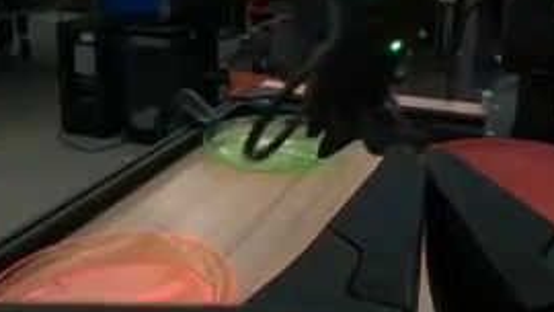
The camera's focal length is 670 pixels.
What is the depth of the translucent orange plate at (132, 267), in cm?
45.0
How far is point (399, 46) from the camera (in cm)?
50.1
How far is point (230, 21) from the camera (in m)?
3.604
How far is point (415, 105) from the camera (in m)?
0.875
